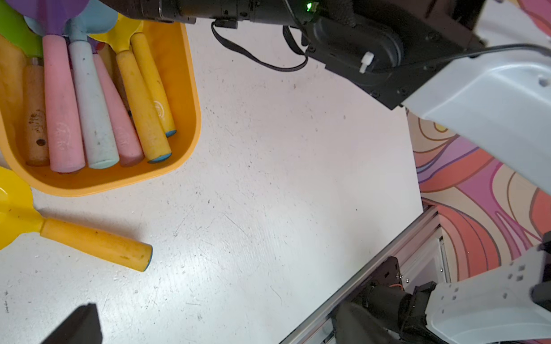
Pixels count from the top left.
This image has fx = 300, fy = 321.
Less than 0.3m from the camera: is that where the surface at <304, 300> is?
No.
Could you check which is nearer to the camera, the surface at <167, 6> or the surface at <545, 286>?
The surface at <167, 6>.
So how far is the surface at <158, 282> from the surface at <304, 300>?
Approx. 0.243m.
